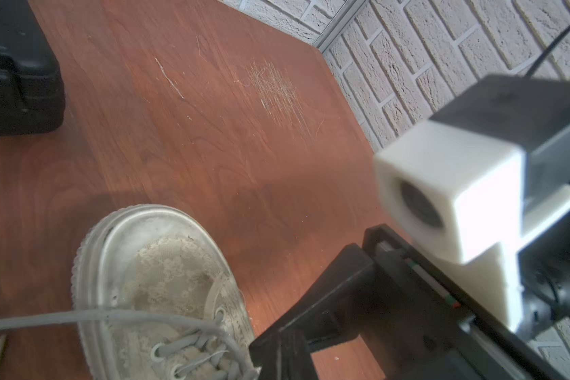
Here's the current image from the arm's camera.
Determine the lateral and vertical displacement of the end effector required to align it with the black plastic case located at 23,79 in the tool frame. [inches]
Shift 5.9 in left and 3.6 in up.
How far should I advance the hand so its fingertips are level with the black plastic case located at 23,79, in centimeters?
About 8.5 cm, forward only.
